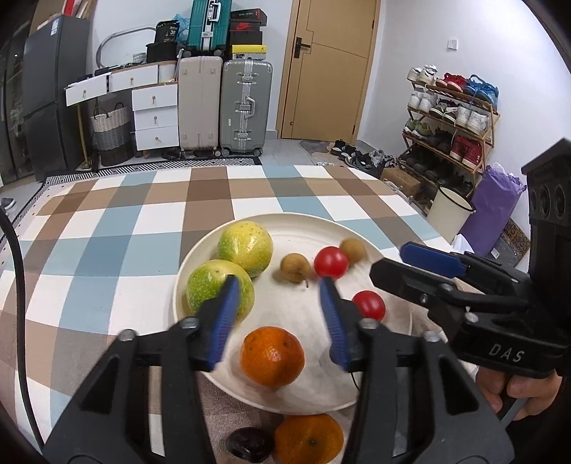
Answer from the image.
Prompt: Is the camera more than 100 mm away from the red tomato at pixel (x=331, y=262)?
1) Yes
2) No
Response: 1

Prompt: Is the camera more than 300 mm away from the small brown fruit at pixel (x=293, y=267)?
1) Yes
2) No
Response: 2

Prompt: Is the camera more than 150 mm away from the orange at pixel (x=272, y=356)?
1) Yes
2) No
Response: 2

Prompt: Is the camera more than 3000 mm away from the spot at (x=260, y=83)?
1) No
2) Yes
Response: 1

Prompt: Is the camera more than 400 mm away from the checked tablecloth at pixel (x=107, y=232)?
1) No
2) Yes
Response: 1

